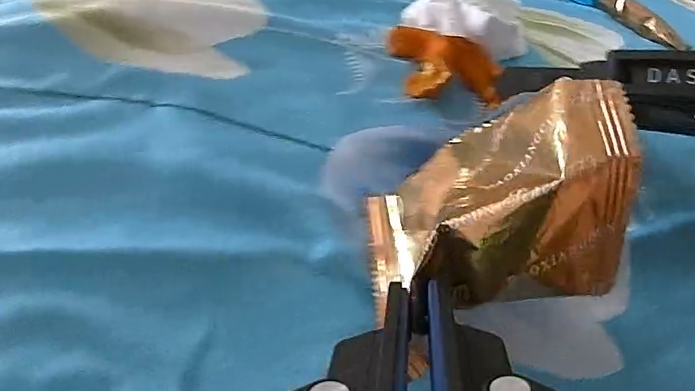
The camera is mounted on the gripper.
> quick one: does the blue cloth located at (51, 247) move right or left to get to the gold foil wrapper?
right
> Would the gripper, opening to 2.9 cm, be too small for the gold foil wrapper?
Yep.
